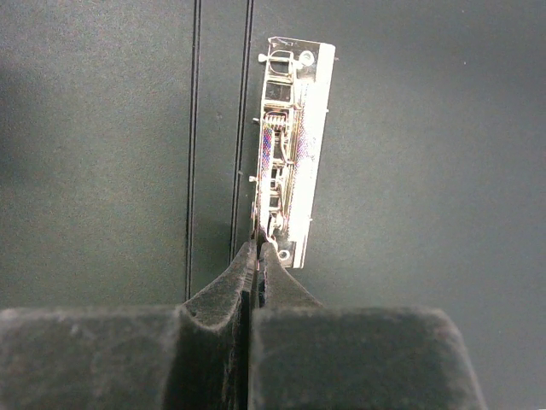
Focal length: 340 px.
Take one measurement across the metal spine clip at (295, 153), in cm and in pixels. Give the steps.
True size: about 2.7 cm
Endpoints: (259, 149), (319, 157)
Size in pixels = sqrt((319 - 259)^2 + (157 - 149)^2) = 61 px
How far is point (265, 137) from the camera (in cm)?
13.7
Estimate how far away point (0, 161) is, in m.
0.127
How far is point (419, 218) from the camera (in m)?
0.169
